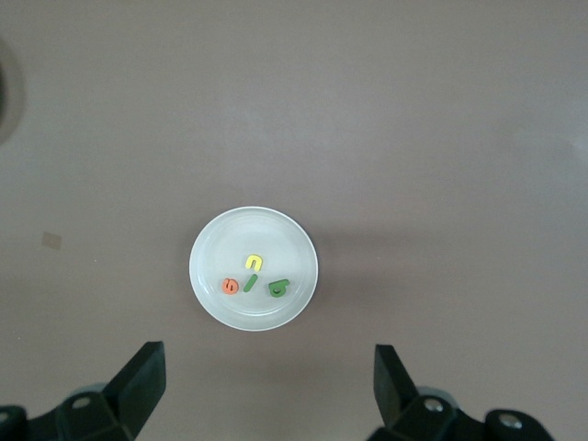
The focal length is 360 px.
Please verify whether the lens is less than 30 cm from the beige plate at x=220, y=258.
no
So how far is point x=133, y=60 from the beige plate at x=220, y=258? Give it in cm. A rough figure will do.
33 cm
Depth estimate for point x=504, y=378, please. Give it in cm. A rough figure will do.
59 cm
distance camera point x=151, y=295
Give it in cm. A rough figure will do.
58 cm
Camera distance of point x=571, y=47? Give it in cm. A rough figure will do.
53 cm
